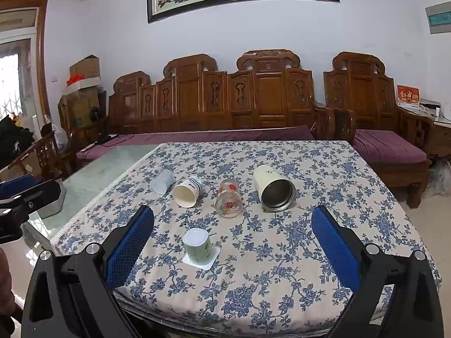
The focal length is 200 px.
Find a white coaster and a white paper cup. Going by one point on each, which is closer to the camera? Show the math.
White coaster: pixel (215, 250), depth ≈ 37.1 cm
White paper cup: pixel (187, 192), depth ≈ 50.5 cm
Comparison: 37.1 < 50.5
Answer: white coaster
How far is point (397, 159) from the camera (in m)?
0.846
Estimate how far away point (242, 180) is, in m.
0.630
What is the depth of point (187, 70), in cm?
162.5
